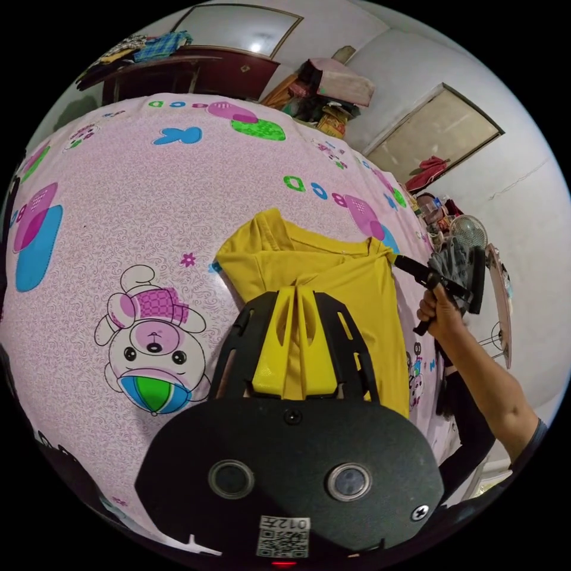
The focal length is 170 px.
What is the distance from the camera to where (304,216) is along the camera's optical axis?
0.785ft

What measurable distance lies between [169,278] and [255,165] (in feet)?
0.72

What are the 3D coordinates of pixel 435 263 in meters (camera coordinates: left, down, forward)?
(-0.604, -0.108, 0.516)

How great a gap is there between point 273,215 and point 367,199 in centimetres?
35.4

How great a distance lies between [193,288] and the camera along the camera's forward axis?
0.14 meters

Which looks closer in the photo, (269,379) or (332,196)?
(269,379)

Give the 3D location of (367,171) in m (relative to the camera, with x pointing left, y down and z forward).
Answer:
(-0.305, -0.451, 0.497)

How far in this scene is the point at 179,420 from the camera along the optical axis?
0.04m

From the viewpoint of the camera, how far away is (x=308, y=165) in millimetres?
299

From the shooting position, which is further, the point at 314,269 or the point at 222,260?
the point at 314,269

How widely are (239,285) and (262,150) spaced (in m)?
0.27

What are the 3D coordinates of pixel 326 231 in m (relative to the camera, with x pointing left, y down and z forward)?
(-0.062, -0.094, 0.254)

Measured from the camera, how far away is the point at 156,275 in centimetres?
12.9

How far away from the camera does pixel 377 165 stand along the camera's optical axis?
1.44 meters

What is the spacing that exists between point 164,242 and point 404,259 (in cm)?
39.0

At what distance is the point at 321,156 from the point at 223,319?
446 mm

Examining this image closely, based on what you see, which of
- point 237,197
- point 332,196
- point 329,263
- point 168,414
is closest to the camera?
point 168,414

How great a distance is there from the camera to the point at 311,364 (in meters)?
0.07

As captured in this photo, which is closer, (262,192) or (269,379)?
(269,379)

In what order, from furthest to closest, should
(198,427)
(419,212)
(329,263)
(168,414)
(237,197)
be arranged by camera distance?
(419,212) → (329,263) → (237,197) → (168,414) → (198,427)

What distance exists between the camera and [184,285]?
5.52 inches

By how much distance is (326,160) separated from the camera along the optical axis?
352mm

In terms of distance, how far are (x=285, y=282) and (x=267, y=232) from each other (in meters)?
0.06
